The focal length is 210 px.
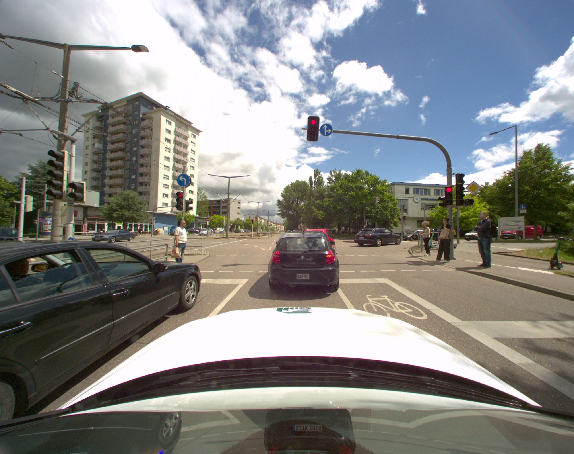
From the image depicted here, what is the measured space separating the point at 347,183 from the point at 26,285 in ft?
127

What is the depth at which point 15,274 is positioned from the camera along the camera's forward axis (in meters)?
1.74

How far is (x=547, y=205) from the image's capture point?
1828 centimetres

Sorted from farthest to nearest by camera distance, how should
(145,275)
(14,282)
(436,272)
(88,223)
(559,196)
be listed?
(88,223) → (559,196) → (436,272) → (145,275) → (14,282)

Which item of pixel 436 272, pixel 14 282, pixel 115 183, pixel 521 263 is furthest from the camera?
pixel 115 183

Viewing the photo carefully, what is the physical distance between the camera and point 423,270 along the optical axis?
7348mm

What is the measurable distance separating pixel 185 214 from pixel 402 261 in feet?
163

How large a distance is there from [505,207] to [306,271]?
24964 millimetres

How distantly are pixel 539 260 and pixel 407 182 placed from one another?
110 feet

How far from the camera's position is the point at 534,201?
759 inches

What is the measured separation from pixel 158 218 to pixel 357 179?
52.2m

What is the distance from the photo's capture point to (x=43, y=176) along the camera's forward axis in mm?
54445

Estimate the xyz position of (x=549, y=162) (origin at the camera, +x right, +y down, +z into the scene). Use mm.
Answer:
(21568, -5206, 17934)

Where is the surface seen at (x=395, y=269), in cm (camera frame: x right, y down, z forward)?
(358, 150, 740)

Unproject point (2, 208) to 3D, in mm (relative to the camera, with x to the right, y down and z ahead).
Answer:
(-48363, -2814, 36052)

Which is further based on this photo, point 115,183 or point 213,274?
point 115,183

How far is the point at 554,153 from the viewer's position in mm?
18595

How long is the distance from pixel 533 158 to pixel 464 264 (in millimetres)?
20055

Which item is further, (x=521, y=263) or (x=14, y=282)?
(x=521, y=263)

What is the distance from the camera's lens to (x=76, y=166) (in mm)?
6455

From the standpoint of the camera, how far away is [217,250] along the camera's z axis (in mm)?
14564

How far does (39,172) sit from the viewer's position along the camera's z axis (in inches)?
2112

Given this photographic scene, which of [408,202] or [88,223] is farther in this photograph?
[88,223]
